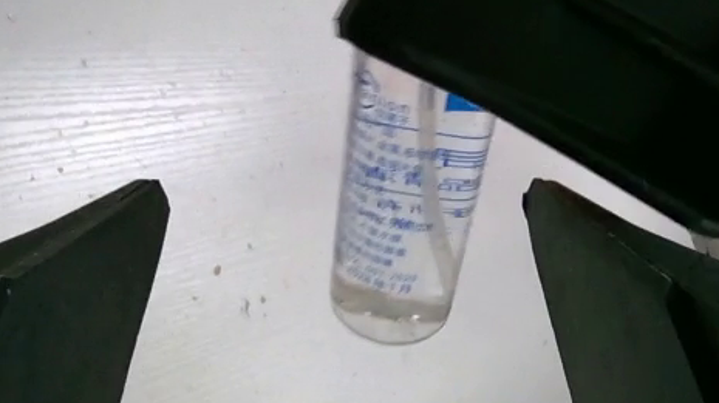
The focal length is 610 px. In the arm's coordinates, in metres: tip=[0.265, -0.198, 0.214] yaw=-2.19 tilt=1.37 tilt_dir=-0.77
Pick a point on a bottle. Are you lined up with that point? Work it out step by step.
Bottle: at (418, 139)
Going straight down, the gripper lands at: (345, 191)
Gap right in the image ≈ -0.009 m (as if seen from straight overhead; perspective puts the point's pixel right of the landing spot)
Gap up in the image ≈ -0.001 m
Image right, in the arm's axes = (cos(yaw), sin(yaw)) = (cos(-2.19), sin(-2.19)) = (-0.580, -0.814)
Image up, in the arm's axes = (-sin(yaw), cos(yaw)) = (0.814, -0.580)
Move = gap right × image right + gap up × image up = -0.009 × (-0.580, -0.814) + (-0.001) × (0.814, -0.580) = (0.004, 0.008) m
Target = tip + move = (0.265, -0.198) + (0.004, 0.008) = (0.269, -0.190) m
Distance to move = √(0.004² + 0.008²) = 0.009 m
Lined up (within 0.02 m)? 0.009 < 0.02, so yes
